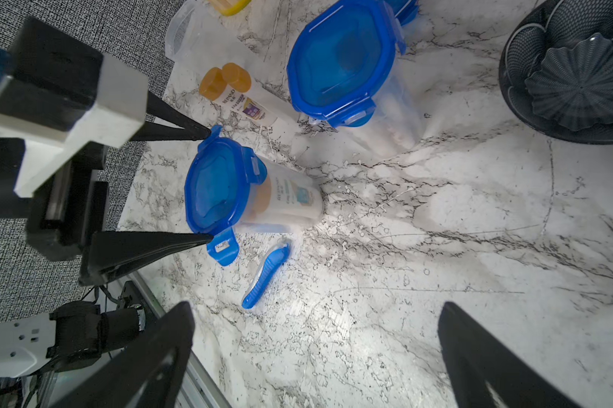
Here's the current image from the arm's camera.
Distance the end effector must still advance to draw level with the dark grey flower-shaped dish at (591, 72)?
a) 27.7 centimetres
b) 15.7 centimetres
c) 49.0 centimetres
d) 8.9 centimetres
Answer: b) 15.7 centimetres
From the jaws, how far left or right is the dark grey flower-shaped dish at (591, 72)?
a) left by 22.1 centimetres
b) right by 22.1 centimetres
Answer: b) right by 22.1 centimetres
